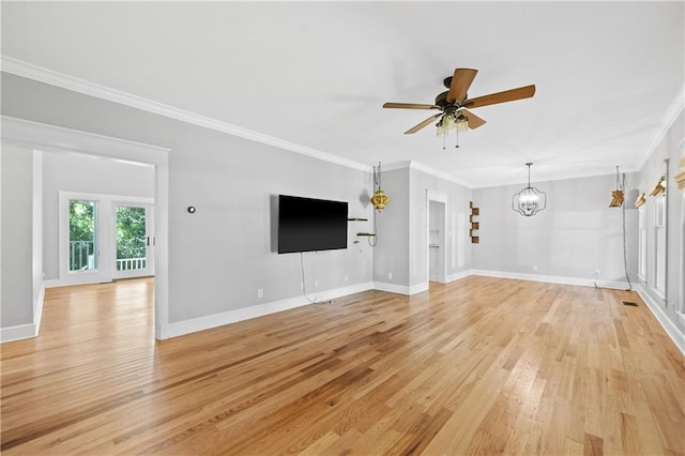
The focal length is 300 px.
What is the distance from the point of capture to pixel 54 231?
6.63m

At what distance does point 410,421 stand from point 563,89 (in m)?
3.23

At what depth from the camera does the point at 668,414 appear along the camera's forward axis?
6.83 feet

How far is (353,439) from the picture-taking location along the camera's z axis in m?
1.83

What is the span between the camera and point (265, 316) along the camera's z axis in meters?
4.36

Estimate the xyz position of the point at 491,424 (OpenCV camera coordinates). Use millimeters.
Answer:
(991, 1304, 1979)

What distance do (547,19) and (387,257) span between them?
474 cm

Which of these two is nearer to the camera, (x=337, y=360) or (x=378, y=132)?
(x=337, y=360)

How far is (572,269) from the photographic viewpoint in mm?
7164

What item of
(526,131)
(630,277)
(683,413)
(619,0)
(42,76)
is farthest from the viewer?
(630,277)

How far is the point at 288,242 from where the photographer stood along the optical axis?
14.9ft

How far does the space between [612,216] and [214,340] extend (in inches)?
329

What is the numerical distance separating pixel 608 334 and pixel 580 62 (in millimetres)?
3284

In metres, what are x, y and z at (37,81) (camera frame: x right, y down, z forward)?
(-2.73, -1.31, 2.68)

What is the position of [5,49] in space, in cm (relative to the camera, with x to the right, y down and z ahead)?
(-263, -139, 233)

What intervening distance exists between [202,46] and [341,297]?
4.44m

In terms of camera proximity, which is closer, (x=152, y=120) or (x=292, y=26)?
(x=292, y=26)

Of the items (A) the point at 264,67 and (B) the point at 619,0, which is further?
(A) the point at 264,67

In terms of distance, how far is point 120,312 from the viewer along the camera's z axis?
4.62 m

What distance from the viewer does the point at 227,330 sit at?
3744 mm

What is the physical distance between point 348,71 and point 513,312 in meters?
4.35

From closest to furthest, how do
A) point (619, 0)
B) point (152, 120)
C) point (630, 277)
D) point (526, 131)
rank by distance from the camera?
point (619, 0) < point (152, 120) < point (526, 131) < point (630, 277)

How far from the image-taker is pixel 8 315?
3312mm
